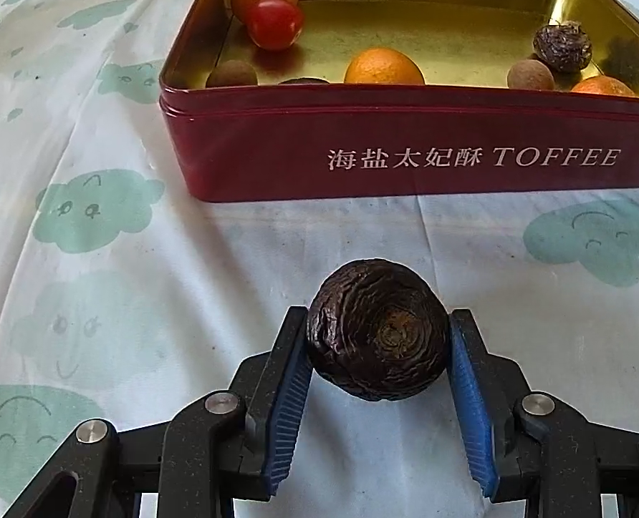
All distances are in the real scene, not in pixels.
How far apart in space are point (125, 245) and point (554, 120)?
0.17 m

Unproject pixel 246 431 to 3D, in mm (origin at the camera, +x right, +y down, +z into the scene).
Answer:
(-14, 32, 78)

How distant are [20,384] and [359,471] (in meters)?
0.12

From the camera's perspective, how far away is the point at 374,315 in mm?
106

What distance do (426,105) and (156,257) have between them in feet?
0.36

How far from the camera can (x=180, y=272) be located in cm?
15.2

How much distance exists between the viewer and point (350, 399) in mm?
126

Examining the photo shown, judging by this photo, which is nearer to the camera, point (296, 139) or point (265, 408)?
point (265, 408)

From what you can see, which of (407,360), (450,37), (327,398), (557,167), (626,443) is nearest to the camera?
(626,443)

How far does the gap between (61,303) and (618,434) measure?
0.17 metres

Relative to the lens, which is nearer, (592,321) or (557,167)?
(592,321)

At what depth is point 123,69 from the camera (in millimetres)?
226

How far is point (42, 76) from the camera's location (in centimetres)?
23.1

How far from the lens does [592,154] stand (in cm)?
14.9

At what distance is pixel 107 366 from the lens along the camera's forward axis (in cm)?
13.2

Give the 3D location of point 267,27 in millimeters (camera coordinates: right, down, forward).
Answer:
(-31, -121, 210)

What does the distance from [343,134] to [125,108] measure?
0.13m

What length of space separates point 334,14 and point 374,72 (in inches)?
4.77

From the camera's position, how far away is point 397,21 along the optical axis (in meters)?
0.25

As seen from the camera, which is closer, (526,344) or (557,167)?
(526,344)

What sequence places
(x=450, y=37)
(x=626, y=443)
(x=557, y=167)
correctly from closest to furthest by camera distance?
(x=626, y=443) < (x=557, y=167) < (x=450, y=37)

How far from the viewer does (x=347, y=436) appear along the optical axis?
4.72 inches

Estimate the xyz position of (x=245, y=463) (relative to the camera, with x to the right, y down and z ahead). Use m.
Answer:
(-0.014, 0.036, 0.071)
